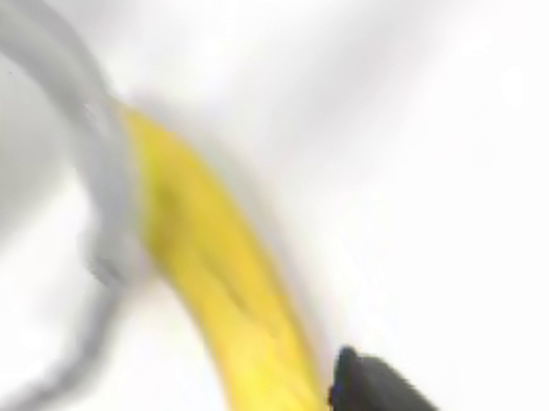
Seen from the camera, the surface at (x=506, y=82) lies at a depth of 0.362 meters.
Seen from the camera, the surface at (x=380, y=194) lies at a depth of 0.360 meters.
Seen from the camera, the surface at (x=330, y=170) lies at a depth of 0.363 meters.
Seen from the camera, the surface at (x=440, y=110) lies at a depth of 0.362 meters.
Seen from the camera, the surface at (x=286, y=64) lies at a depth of 0.373 meters.
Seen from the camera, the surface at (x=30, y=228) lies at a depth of 0.374 meters.
